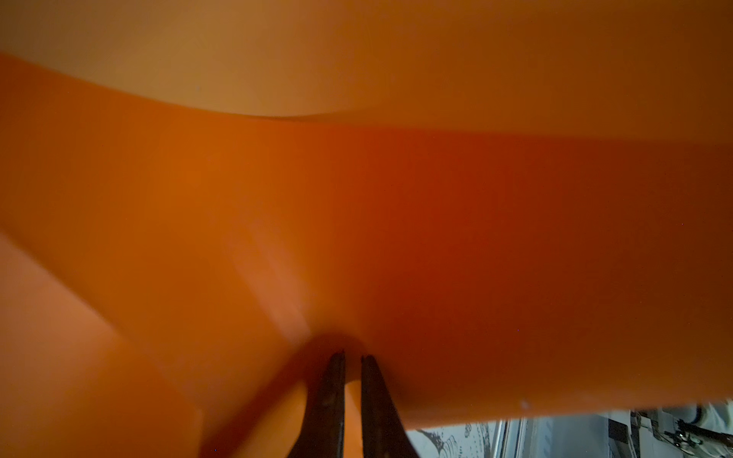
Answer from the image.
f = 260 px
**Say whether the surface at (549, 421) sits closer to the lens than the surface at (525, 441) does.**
No.

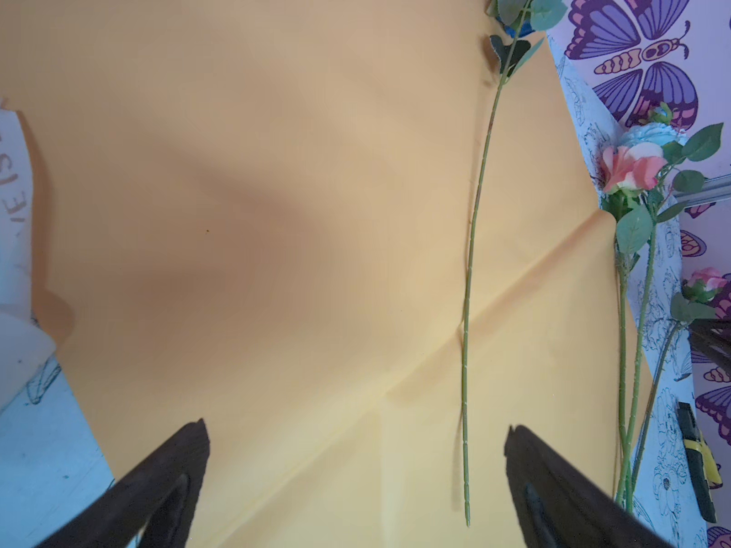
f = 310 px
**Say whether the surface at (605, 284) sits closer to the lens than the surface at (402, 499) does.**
No.

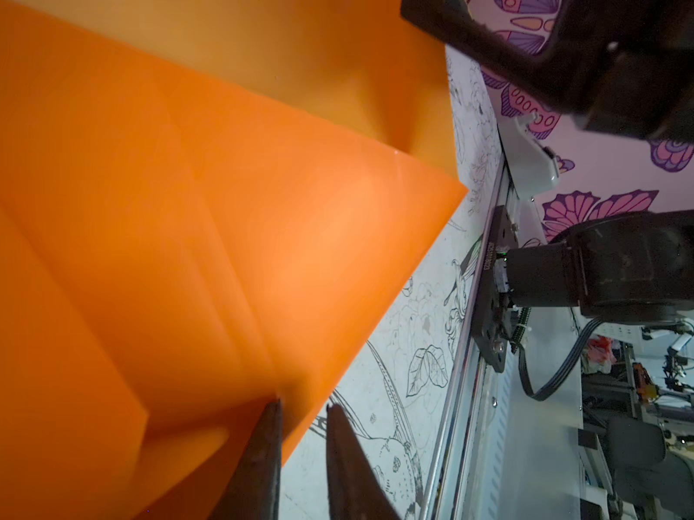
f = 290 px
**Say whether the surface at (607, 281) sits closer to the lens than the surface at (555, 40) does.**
No.

